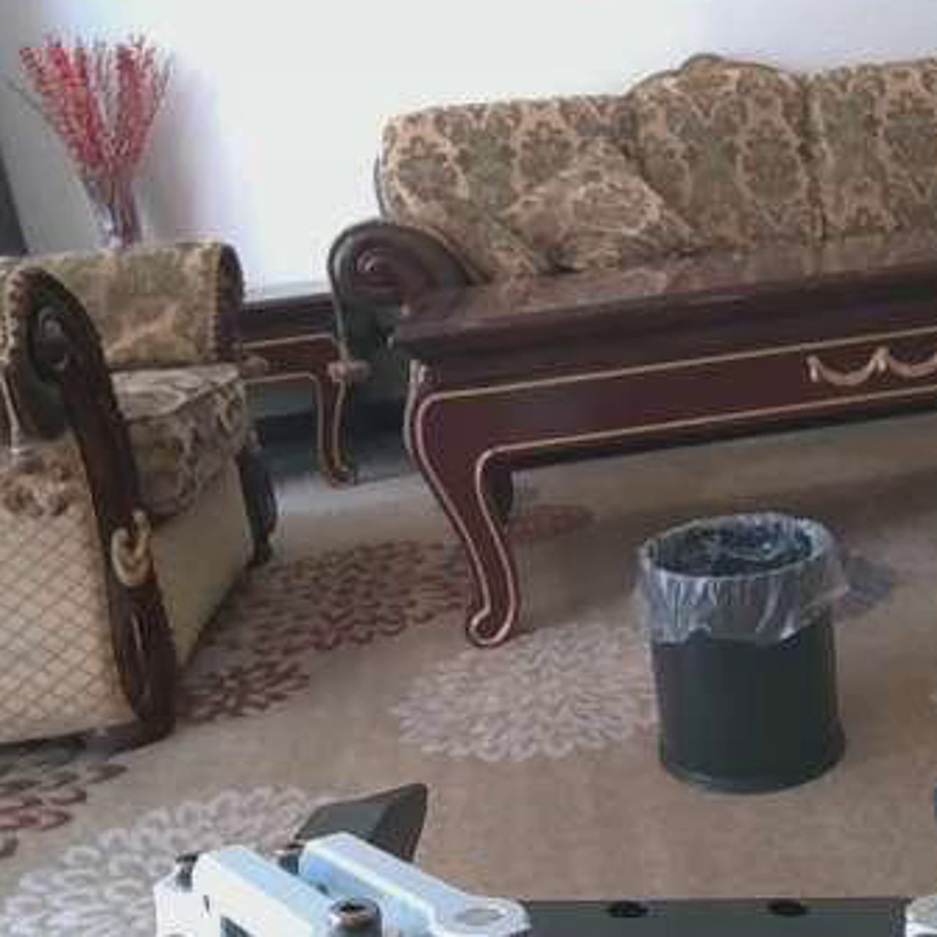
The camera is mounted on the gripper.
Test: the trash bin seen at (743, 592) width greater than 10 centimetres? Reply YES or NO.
YES
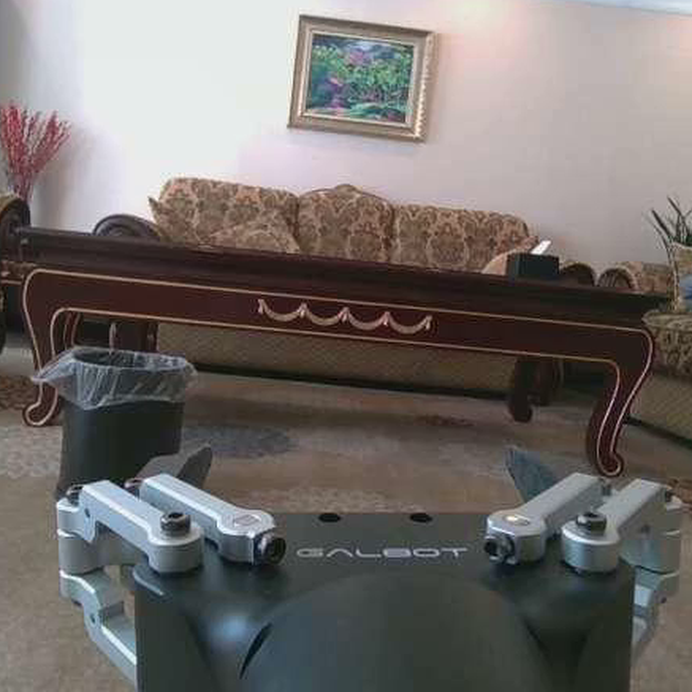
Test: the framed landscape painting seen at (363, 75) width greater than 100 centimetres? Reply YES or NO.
NO
